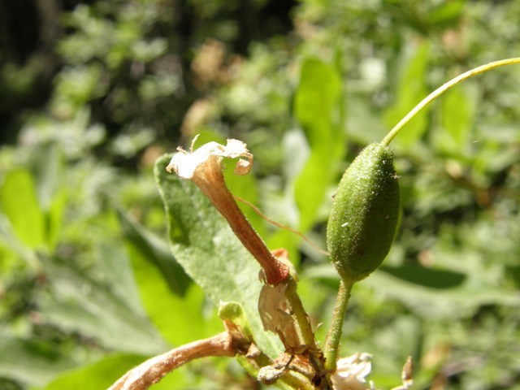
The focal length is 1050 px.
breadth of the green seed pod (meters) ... 0.005
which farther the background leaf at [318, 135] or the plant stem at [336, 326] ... background leaf
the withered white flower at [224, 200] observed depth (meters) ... 0.087
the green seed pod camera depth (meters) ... 0.085
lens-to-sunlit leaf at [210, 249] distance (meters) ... 0.105
